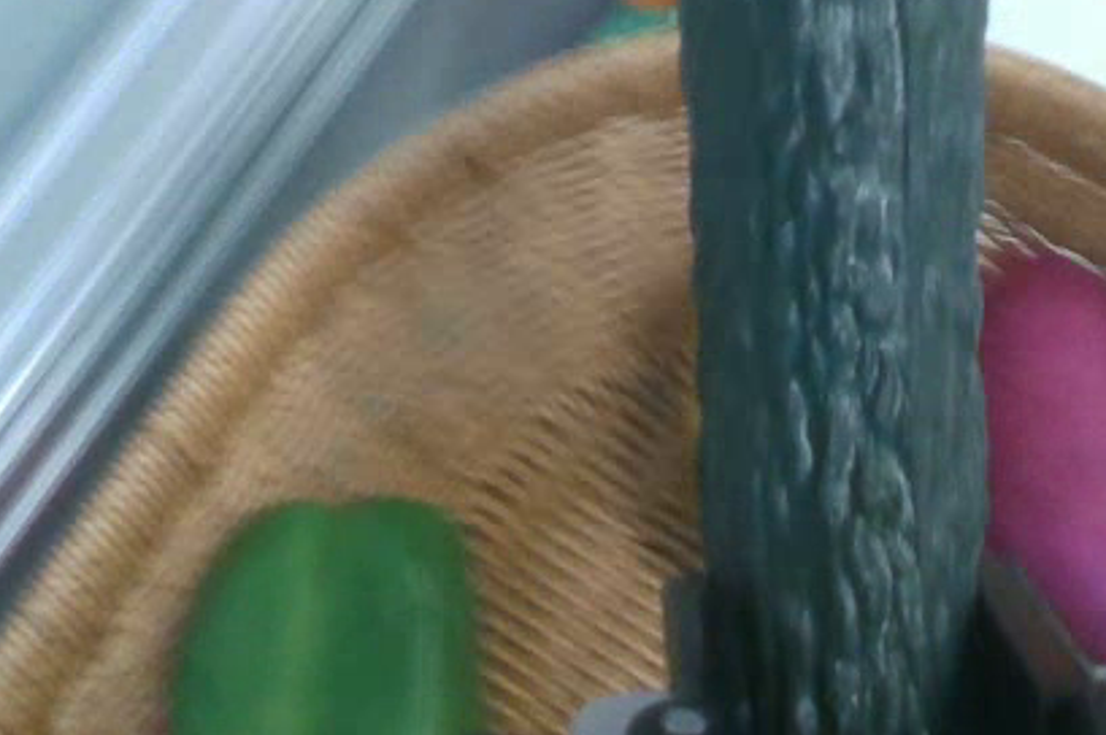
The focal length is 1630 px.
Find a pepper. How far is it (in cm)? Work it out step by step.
Location: (325, 676)
Edge pixels: (172, 704), (480, 688)
Apparent size = √((480 - 172)² + (704 - 688)²) = 308 px
Physical size ≈ 6.4 cm
Depth = focal length × physical size / apparent size = 1630 × 6.4 / 308 = 33.9 cm
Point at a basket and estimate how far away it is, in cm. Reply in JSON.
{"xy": [463, 339], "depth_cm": 38.0}
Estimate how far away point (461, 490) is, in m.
0.381
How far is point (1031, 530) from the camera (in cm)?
35.5
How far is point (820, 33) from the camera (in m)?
0.152
